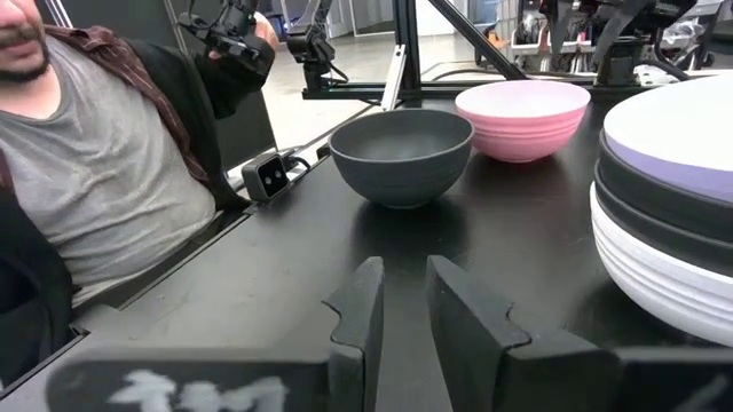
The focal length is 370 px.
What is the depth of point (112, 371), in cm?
3.5
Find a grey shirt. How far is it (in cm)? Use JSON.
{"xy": [112, 199], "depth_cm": 47.1}
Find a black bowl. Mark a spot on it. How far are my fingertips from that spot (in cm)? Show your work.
Where the fingertips would meet: at (403, 270), depth ≈ 10.9 cm
Black bowl: at (401, 150), depth ≈ 44.5 cm
Forward = object depth − fingertip depth = 44.5 − 10.9 = 33.6 cm
Right of the fingertips ≈ 3.0 cm
Down from the fingertips ≈ -8.7 cm
Total distance = √(forward² + right² + down²) = √(33.6² + 3.0² + (-8.7)²) = 34.8 cm
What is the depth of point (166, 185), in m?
0.534
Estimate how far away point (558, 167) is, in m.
0.435
